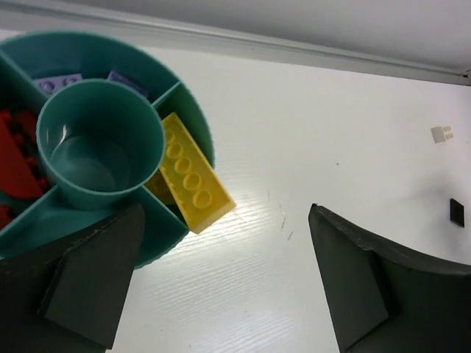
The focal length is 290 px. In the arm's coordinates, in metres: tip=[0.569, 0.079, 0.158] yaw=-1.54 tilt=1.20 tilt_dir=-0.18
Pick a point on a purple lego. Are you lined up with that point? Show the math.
Purple lego: at (115, 73)
Going straight down, the gripper lands at: (194, 222)
Offset right in the image ≈ -0.057 m
Offset up in the image ≈ 0.110 m
Image right, in the arm's axes = (cos(yaw), sin(yaw)) = (cos(-1.54), sin(-1.54)) = (0.031, -1.000)
Image up, in the arm's axes = (-sin(yaw), cos(yaw)) = (1.000, 0.031)
Move = offset right · image right + offset up · image up = -0.057 · (0.031, -1.000) + 0.110 · (1.000, 0.031) = (0.108, 0.060) m
New position = tip + move = (0.569, 0.079) + (0.108, 0.060) = (0.677, 0.139) m
Distance to move = √(0.108² + 0.060²) = 0.124 m
Lined up (within 0.02 m)? 0.124 ≥ 0.02, so no
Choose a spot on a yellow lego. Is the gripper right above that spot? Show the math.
Yellow lego: at (202, 198)
Going straight down, the gripper lands at: (194, 222)
Offset right in the image ≈ 0.003 m
Offset up in the image ≈ 0.016 m
Image right, in the arm's axes = (cos(yaw), sin(yaw)) = (cos(-1.54), sin(-1.54)) = (0.031, -1.000)
Image up, in the arm's axes = (-sin(yaw), cos(yaw)) = (1.000, 0.031)
Move = offset right · image right + offset up · image up = 0.003 · (0.031, -1.000) + 0.016 · (1.000, 0.031) = (0.016, -0.003) m
New position = tip + move = (0.569, 0.079) + (0.016, -0.003) = (0.585, 0.076) m
Distance to move = √(0.016² + (-0.003)²) = 0.016 m
Lined up (within 0.02 m)? 0.016 < 0.02, so yes
